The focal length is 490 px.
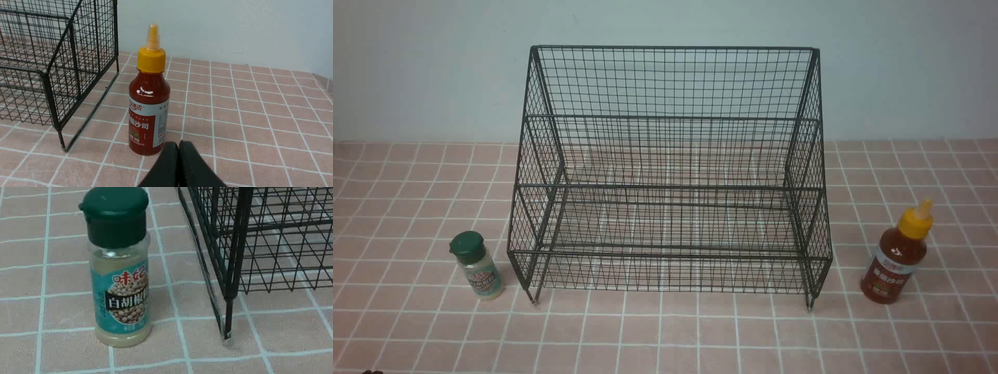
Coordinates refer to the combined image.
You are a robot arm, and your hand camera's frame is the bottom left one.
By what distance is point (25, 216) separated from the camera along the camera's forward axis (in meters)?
0.45

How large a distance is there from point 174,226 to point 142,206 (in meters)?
0.17

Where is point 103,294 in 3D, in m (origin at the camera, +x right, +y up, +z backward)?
(-0.038, -0.009, -0.299)

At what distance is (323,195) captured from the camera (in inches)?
18.82

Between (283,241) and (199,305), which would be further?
(283,241)

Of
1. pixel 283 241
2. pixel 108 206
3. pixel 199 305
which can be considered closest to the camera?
pixel 108 206

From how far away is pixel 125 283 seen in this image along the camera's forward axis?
29.4 centimetres

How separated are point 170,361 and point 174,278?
85 millimetres

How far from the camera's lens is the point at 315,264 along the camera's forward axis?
398mm

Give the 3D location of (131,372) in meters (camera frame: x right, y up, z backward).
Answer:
(-0.022, -0.057, -0.307)

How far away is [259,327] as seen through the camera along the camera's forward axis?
34.4cm

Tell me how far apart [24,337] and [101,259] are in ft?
0.29

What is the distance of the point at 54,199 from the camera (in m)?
0.47

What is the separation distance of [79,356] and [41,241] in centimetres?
14.0

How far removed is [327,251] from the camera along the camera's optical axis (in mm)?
412

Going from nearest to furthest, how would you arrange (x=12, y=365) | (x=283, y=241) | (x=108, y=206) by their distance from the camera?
(x=108, y=206), (x=12, y=365), (x=283, y=241)

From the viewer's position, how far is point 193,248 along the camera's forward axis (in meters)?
0.41

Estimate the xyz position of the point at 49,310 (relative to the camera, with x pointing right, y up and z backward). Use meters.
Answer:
(-0.084, -0.021, -0.350)

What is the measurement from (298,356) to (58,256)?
20.0cm

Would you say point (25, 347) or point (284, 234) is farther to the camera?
point (284, 234)

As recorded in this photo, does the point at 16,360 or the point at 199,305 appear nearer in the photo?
the point at 16,360

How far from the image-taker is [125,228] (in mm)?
269

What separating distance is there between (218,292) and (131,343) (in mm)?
83
